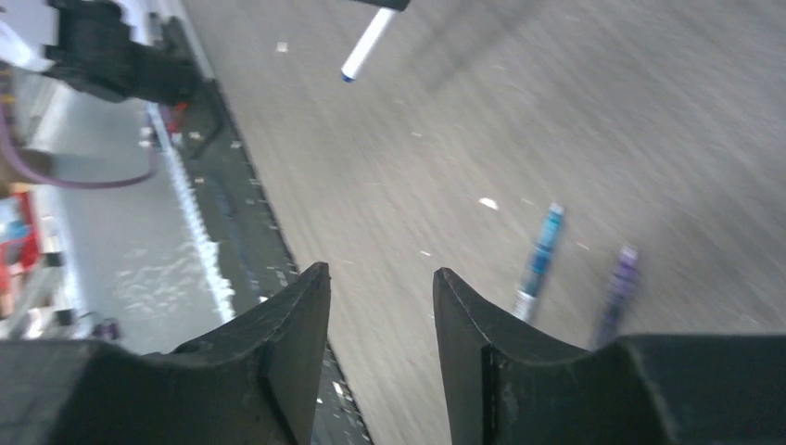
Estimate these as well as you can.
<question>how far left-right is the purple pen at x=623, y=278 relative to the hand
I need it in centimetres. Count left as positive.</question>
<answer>-14.2</answer>
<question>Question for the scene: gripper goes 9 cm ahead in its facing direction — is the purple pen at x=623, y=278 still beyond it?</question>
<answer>No</answer>
